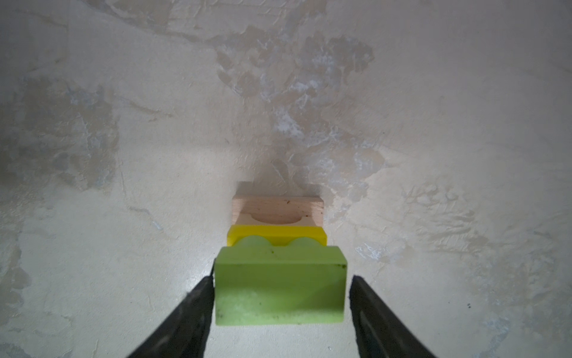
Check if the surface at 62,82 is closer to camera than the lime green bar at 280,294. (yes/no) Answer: no
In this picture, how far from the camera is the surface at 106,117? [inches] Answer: about 6.4in
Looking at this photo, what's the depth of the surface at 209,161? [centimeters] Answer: about 17.1cm
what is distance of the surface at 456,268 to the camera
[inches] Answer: about 7.7in
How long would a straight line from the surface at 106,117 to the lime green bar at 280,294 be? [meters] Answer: about 0.185m
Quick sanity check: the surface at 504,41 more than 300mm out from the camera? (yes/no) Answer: no
